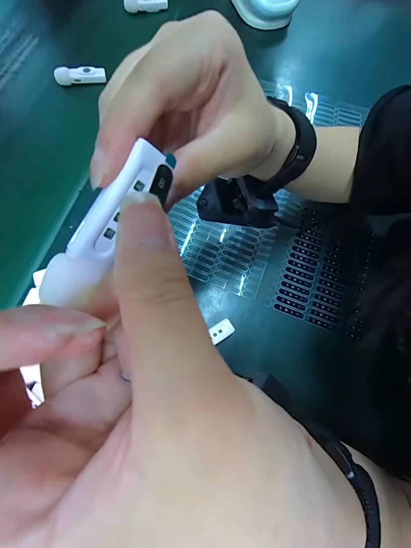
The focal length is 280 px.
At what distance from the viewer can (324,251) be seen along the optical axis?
12.58 inches

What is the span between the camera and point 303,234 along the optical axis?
325 millimetres

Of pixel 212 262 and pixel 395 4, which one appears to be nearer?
pixel 212 262

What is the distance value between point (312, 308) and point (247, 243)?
0.10 metres

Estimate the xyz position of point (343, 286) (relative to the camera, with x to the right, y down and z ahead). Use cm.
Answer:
(15.1, 1.4, 30.8)

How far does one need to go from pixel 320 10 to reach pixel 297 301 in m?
0.58

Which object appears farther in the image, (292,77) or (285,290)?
(292,77)

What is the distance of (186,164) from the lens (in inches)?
4.15

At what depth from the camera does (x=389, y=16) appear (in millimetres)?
510

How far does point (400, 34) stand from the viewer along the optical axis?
0.51 m

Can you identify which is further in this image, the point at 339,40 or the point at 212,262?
the point at 339,40

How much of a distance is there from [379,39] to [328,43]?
9.0 centimetres

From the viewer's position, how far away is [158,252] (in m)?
0.07

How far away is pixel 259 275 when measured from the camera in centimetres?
30.2

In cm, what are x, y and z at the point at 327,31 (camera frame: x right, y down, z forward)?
(23.8, -47.2, 54.8)

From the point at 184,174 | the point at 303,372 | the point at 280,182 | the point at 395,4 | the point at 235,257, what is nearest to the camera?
the point at 184,174

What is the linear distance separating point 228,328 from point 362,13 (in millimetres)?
643

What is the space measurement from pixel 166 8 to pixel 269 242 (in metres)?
0.42

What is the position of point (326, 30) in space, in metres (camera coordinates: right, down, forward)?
(0.235, -0.473, 0.547)

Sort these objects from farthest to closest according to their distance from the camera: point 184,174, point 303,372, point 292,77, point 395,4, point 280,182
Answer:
point 395,4 → point 292,77 → point 303,372 → point 280,182 → point 184,174

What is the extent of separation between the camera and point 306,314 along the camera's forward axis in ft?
0.97

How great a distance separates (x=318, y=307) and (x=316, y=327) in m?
0.02

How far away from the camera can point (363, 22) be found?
0.52 m
